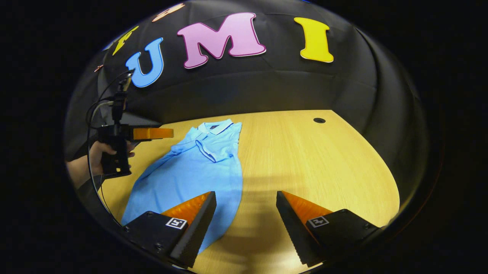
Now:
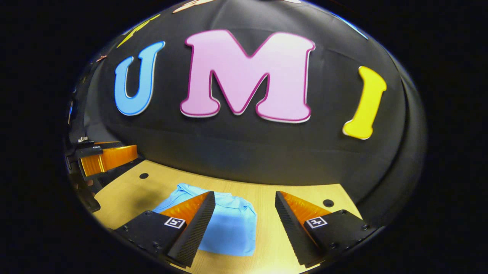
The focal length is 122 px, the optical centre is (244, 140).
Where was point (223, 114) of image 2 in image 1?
[210, 61]
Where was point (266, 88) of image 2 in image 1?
[231, 42]
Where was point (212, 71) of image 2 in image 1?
[198, 43]
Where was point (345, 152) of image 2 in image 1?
[315, 73]
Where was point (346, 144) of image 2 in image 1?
[312, 66]
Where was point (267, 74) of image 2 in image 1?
[229, 36]
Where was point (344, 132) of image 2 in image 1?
[303, 57]
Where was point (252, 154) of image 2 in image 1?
[238, 83]
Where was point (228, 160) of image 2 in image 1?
[223, 93]
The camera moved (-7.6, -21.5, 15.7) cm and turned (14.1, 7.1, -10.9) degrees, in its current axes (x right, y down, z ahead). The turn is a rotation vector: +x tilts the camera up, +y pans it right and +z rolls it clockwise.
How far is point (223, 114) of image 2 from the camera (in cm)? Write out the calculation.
Match in image 1: (210, 61)
Lens distortion: too large to triangulate
Estimated depth ≈ 31.3 cm
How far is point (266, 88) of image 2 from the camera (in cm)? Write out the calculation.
Match in image 1: (231, 42)
Lens distortion: too large to triangulate
Estimated depth ≈ 27.4 cm
